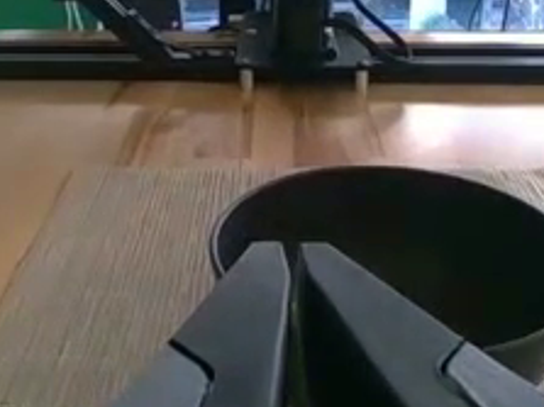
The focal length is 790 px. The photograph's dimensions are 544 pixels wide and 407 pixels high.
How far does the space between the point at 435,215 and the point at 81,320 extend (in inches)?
7.13

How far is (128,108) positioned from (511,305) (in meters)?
0.41

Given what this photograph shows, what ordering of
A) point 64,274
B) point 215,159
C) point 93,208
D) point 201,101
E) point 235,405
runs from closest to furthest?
point 235,405 → point 64,274 → point 93,208 → point 215,159 → point 201,101

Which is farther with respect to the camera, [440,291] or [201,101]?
[201,101]

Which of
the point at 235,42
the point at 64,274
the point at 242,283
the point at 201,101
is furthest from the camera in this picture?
the point at 235,42

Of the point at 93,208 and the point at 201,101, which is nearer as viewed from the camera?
the point at 93,208

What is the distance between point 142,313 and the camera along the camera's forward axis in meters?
0.41

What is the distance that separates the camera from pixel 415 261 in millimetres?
388

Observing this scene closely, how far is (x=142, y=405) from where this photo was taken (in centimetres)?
6.4

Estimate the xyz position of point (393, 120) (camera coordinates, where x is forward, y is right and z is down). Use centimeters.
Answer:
(65.8, 9.9, -6.9)

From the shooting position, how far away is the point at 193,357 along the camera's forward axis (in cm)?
7.3

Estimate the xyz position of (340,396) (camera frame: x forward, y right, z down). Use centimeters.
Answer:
(8.4, 0.7, 2.0)

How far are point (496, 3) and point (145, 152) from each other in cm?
293.8

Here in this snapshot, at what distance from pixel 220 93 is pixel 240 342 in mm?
649

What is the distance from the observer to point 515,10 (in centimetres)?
318.5

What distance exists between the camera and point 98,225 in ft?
1.60

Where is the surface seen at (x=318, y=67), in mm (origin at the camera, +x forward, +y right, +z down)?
(722, 41, -126)

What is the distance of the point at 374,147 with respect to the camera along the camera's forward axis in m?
0.61

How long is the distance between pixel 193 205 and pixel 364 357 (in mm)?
444

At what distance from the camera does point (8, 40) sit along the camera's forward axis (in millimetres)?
794

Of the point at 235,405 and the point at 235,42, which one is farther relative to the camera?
the point at 235,42

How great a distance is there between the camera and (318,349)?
92 millimetres
